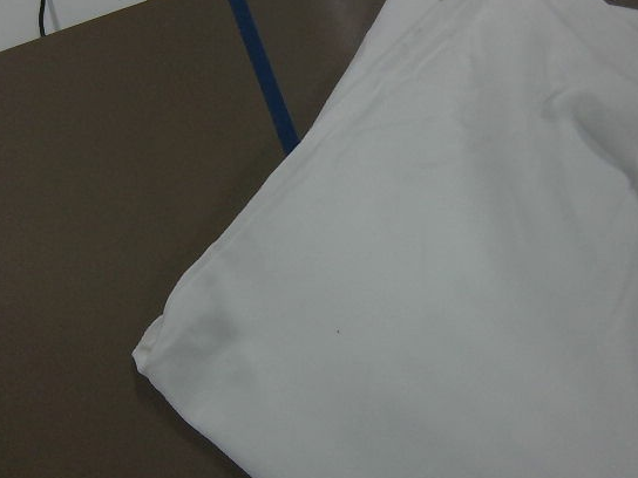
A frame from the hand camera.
**Question:** From the spot at pixel (484,63), how far is the spot at pixel (387,197)? Measure in inches. Answer in JSON.
**Answer:** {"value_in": 4.0}

**Question:** How far is the spot at pixel (19,395) from where the picture was taken? Measure in inches. Answer in JSON.
**Answer:** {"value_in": 11.5}

**Question:** Quick one: depth of the spot at pixel (202,224)? Measure in inches. Answer in JSON.
**Answer:** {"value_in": 12.1}

**Question:** What's the distance from my viewpoint to the spot at pixel (387,197)? Measure in inches. Answer in JSON.
**Answer:** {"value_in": 12.0}

**Question:** The spot at pixel (484,63) or the spot at pixel (523,430): which one is farther away from the camera? Answer in JSON.
**Answer:** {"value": "spot at pixel (484,63)"}

**Question:** For this image, determine the depth of the spot at pixel (563,333). Measure in inches. Answer in JSON.
**Answer:** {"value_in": 11.1}

